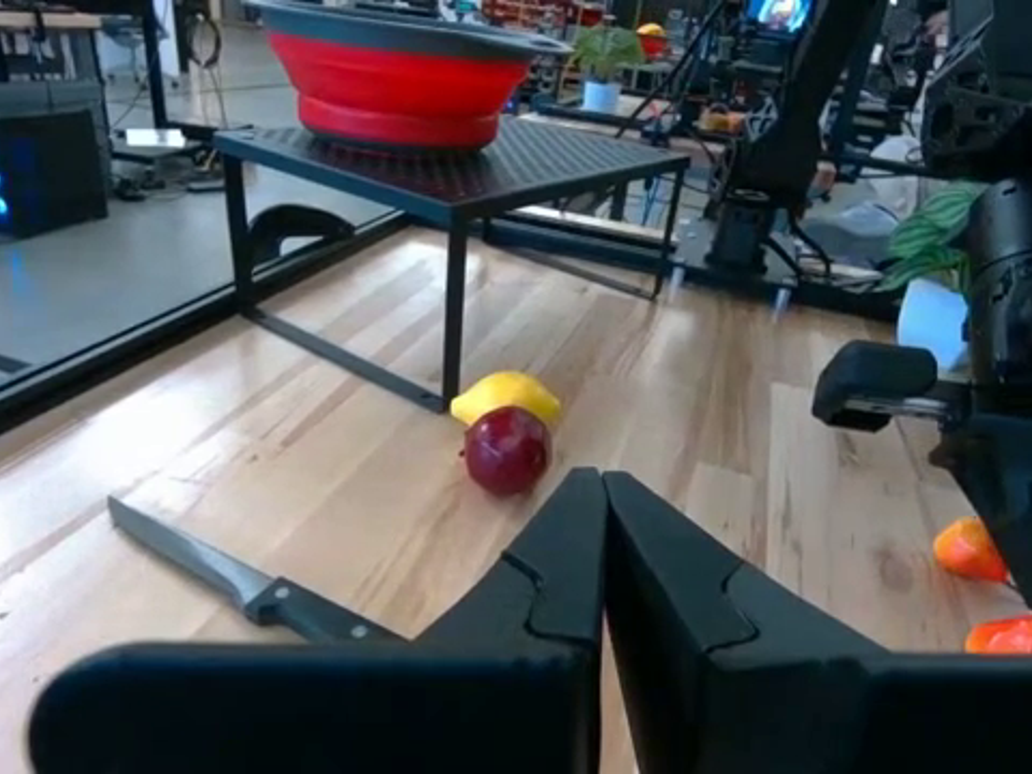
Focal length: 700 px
the red bowl at <403, 78> distance to camera: 16.6 inches
breadth of the red fruit at <508, 443>: 1.8 inches
the knife range from camera: 11.3 inches
the red fruit at <508, 443> distance from viewpoint: 14.5 inches
